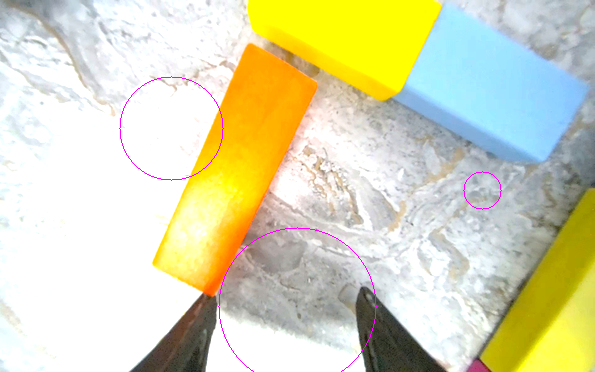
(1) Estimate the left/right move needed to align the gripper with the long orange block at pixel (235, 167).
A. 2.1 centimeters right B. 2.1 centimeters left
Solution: B
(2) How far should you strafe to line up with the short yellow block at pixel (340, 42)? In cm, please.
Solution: 1.7 centimeters right
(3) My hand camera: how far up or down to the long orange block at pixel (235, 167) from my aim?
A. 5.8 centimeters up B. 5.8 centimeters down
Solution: A
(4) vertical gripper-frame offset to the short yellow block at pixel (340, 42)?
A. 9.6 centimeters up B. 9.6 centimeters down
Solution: A
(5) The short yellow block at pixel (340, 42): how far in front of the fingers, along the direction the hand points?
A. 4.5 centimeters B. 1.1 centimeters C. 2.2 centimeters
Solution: C
